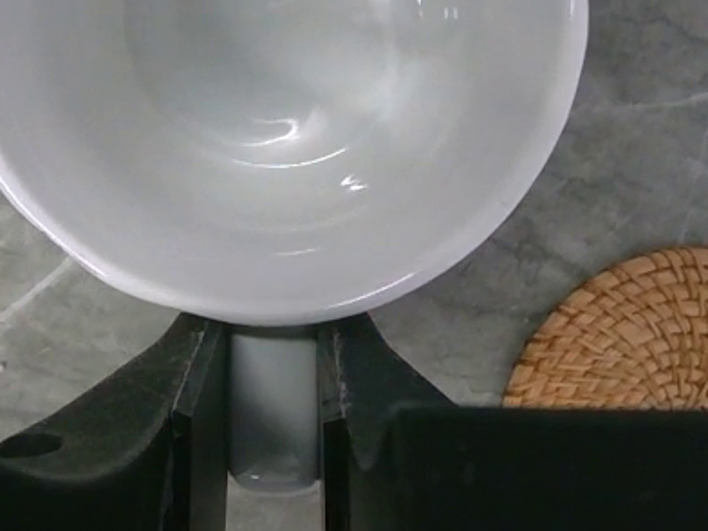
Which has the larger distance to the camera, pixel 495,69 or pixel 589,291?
pixel 589,291
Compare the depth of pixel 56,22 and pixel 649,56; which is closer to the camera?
pixel 56,22
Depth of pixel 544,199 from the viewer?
approximately 222mm
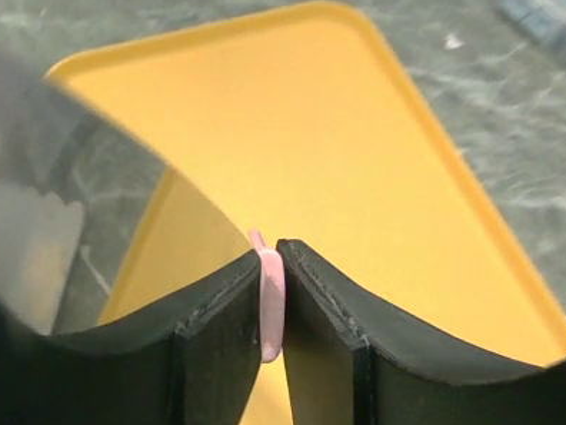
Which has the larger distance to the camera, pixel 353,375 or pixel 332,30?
pixel 332,30
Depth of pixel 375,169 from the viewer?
approximately 371mm
